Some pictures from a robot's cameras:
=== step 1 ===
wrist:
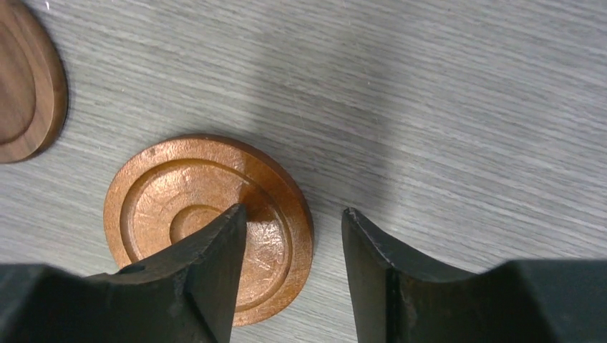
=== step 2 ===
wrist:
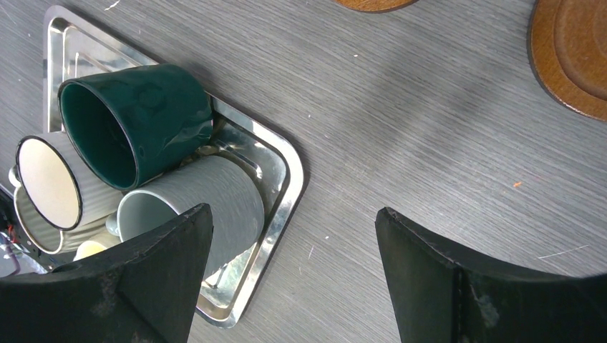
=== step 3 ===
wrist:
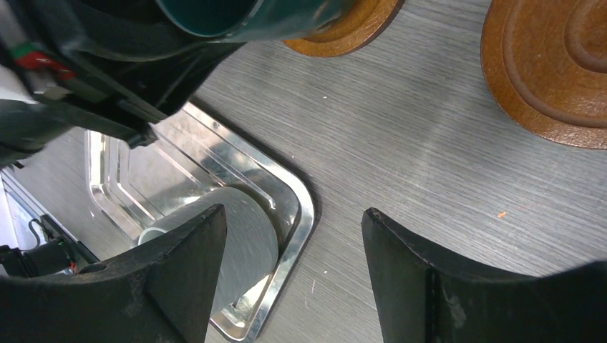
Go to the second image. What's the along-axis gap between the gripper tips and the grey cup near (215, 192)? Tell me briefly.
Around 3 inches forward.
